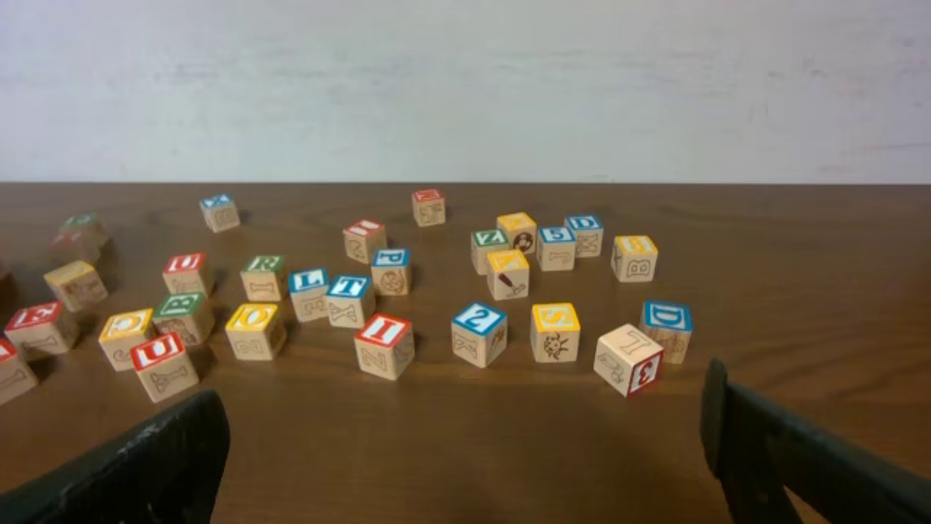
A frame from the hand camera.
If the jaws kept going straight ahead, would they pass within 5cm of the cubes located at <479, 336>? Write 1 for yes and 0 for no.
0
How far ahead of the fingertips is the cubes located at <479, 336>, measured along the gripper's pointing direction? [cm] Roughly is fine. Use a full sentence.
Projected onto the approach axis, the distance from the fingertips to the cubes located at <479, 336> comes to 20cm.
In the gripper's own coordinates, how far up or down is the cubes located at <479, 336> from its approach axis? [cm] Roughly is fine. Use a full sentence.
The up/down offset of the cubes located at <479, 336> from the tool axis, in the end effector's frame, is 11cm down.
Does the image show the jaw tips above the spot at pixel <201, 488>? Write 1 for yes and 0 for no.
1.
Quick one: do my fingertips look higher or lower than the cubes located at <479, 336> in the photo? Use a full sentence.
In the photo, the fingertips appear lower than the cubes located at <479, 336>.
